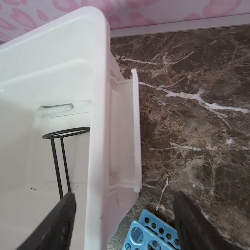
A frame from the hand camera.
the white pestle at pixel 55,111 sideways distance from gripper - 16 centimetres left
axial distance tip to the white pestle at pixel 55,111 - 27 centimetres
